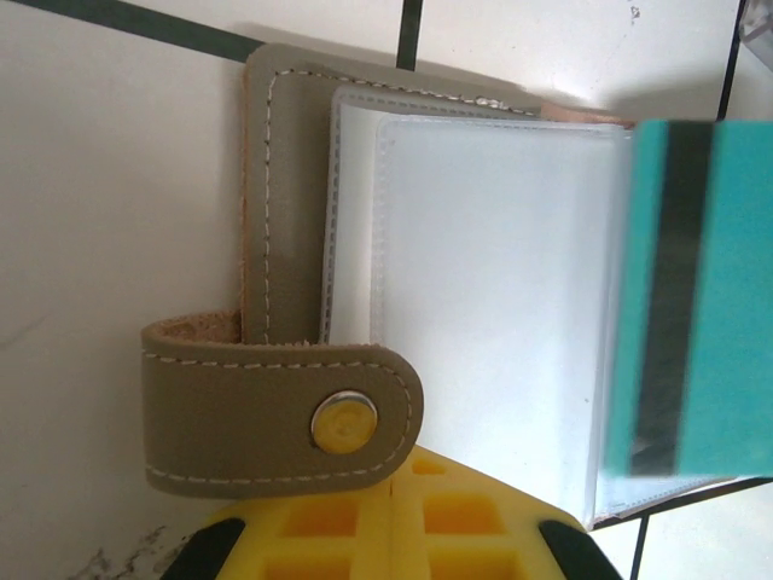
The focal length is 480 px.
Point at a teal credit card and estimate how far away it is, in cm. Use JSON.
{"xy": [691, 392], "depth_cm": 11.5}
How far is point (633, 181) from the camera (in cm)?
10.6
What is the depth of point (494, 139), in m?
0.090
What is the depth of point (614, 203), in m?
0.104
